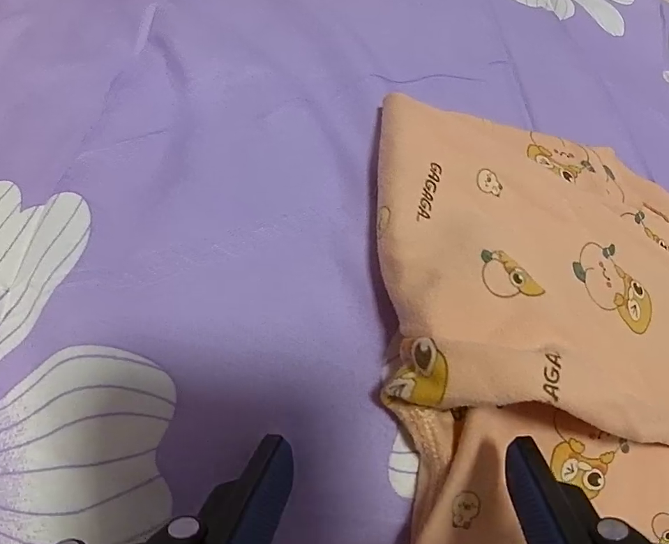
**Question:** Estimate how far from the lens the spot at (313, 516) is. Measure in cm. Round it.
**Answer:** 11 centimetres.

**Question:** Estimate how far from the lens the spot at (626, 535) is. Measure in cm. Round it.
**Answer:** 6 centimetres.

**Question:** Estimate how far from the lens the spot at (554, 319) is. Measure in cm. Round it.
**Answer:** 14 centimetres.

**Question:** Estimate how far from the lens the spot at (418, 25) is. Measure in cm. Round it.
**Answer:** 26 centimetres.

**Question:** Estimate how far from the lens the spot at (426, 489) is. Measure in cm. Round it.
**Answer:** 12 centimetres.

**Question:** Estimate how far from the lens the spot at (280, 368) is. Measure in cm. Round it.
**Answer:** 13 centimetres.

